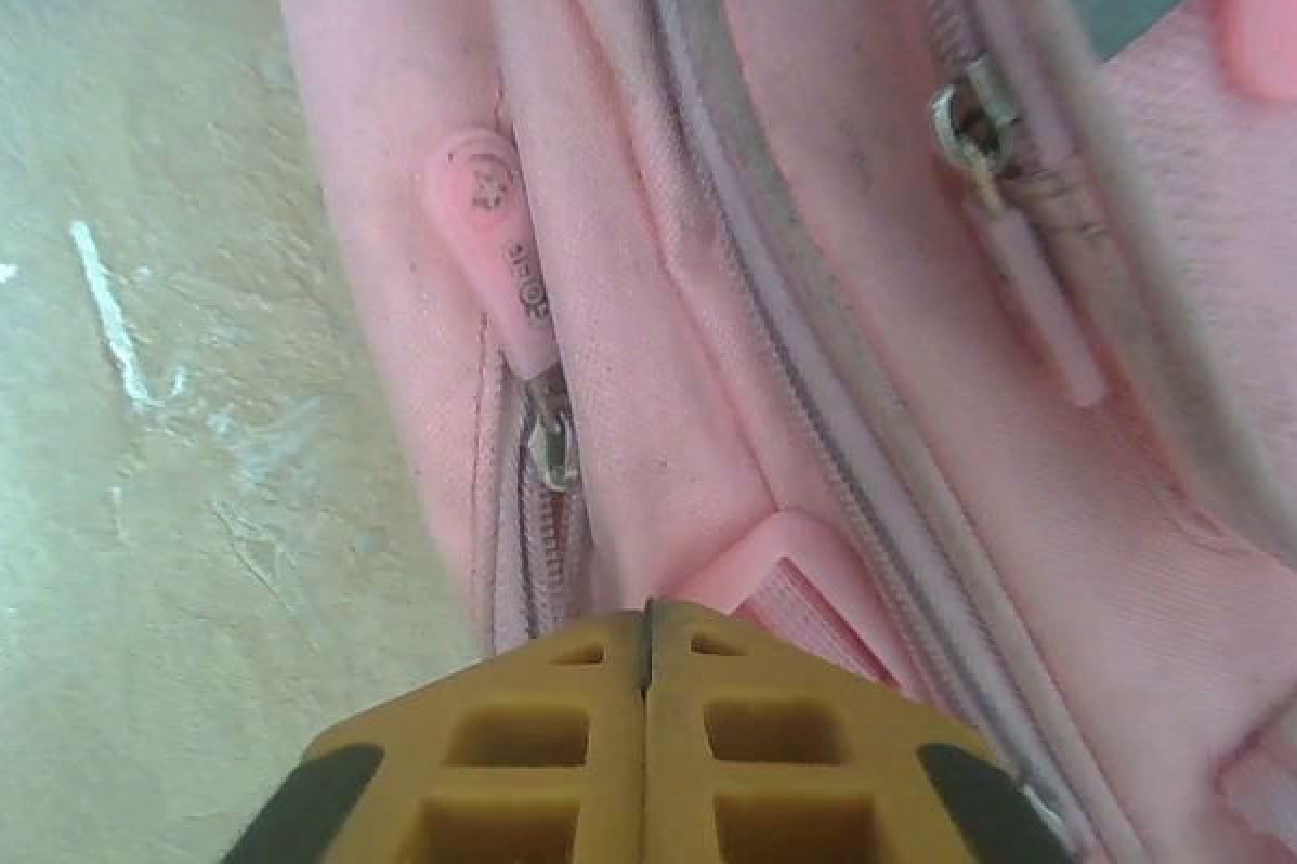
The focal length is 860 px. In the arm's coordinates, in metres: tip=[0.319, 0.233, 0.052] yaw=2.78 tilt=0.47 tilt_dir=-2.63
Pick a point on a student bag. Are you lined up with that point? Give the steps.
Student bag: at (821, 152)
Spot straight below the gripper: (615, 594)
Offset right in the picture ≈ 0.021 m
Offset up in the picture ≈ 0.054 m
Picture right, in the arm's axes = (cos(yaw), sin(yaw)) = (cos(2.78), sin(2.78)) = (-0.935, 0.354)
Picture up, in the arm's axes = (-sin(yaw), cos(yaw)) = (-0.354, -0.935)
Move = offset right × picture right + offset up × picture up = 0.021 × (-0.935, 0.354) + 0.054 × (-0.354, -0.935) = (-0.039, -0.043) m
Target = tip + move = (0.319, 0.233) + (-0.039, -0.043) = (0.280, 0.190) m
Length of the move = √((-0.039)² + (-0.043)²) = 0.058 m
Lined up (within 0.02 m)? 0.058 ≥ 0.02, so no
